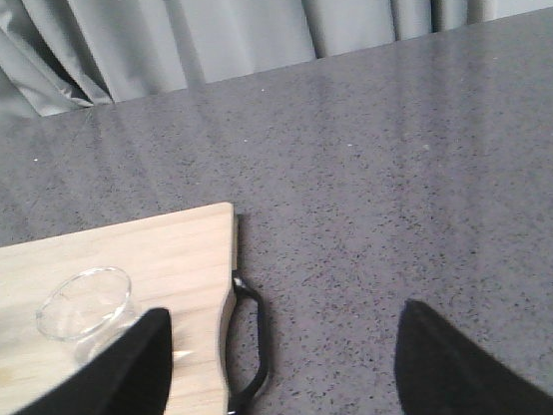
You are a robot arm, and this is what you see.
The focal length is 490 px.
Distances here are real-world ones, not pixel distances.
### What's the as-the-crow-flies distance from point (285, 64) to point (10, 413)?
21.0 inches

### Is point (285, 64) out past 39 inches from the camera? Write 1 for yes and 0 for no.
0

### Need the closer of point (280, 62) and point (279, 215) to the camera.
point (279, 215)

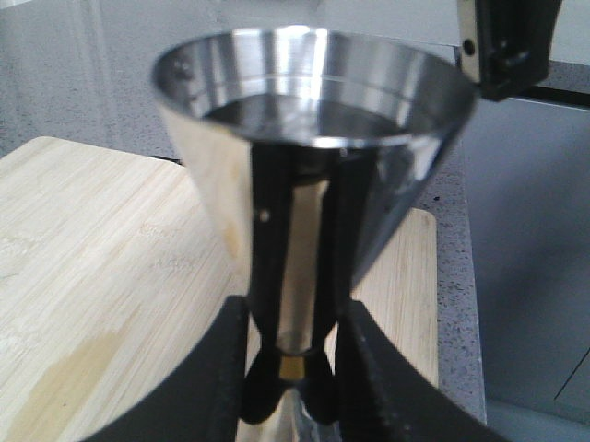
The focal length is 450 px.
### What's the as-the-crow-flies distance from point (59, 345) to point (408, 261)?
6.6 inches

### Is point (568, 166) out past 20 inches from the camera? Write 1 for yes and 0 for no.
1

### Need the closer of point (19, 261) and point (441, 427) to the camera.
point (441, 427)

